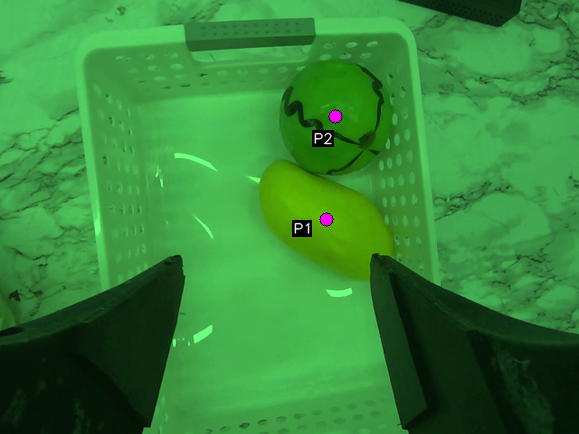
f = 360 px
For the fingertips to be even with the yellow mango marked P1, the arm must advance 8.0 centimetres.
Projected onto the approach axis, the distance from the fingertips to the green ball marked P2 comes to 11.2 centimetres.
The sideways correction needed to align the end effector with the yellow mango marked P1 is 3.0 centimetres to the right.
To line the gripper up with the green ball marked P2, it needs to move 3.3 centimetres to the right.
